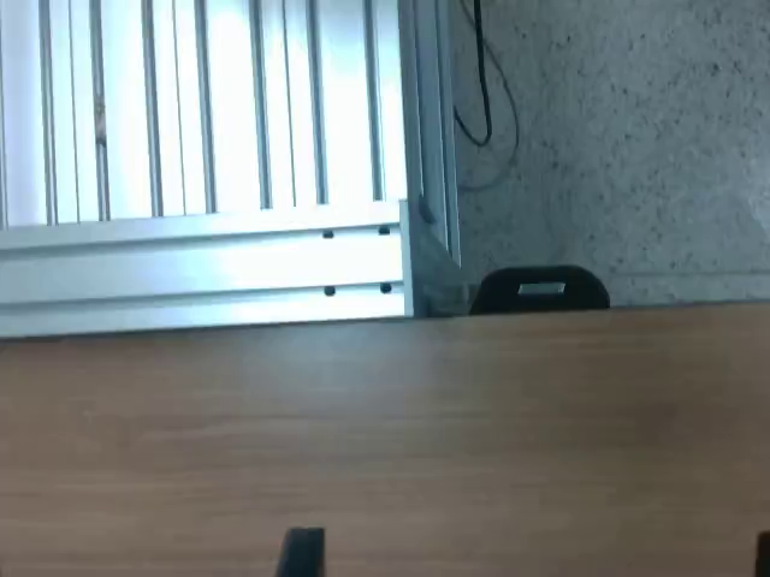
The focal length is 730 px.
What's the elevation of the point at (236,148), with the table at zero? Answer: Its height is 57 mm.
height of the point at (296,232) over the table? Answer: It's 58 mm up.
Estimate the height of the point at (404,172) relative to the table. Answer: It's 57 mm up.
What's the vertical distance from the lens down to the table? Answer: It's 431 mm up.
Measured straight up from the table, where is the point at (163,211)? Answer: It's 58 mm up.
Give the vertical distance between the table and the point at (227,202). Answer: It's 57 mm up.
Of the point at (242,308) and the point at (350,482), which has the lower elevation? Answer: It's the point at (350,482).
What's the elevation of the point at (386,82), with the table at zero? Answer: Its height is 57 mm.
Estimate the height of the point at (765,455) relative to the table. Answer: It's 0 mm up.
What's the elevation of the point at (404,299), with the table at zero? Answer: It's 57 mm up.
